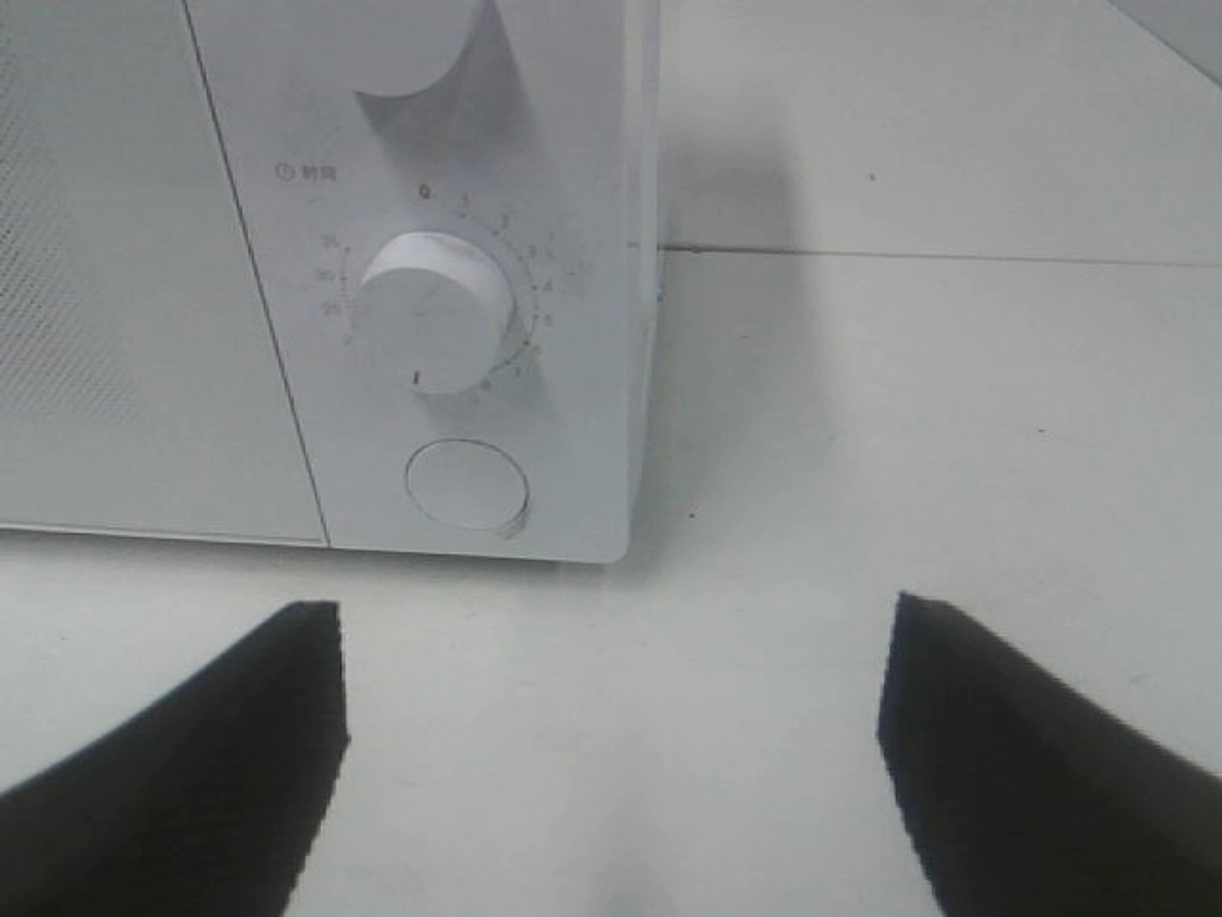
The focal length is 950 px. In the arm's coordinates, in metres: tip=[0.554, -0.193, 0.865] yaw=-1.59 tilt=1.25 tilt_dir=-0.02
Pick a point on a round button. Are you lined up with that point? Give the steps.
Round button: at (466, 488)
Where the gripper would land if lowered vertically: below the image
Gap right in the image ≈ -0.039 m
Gap up in the image ≈ 0.132 m
Image right, in the arm's axes = (cos(yaw), sin(yaw)) = (cos(-1.59), sin(-1.59)) = (-0.019, -1.000)
Image up, in the arm's axes = (-sin(yaw), cos(yaw)) = (1.000, -0.019)
Move = gap right * image right + gap up * image up = -0.039 * (-0.019, -1.000) + 0.132 * (1.000, -0.019) = (0.133, 0.036) m
Goal = tip + move = (0.554, -0.193) + (0.133, 0.036) = (0.687, -0.157) m
Distance to move = sqrt(0.133^2 + 0.036^2) = 0.138 m
Lined up (within 0.02 m)? 0.138 >= 0.02, so no
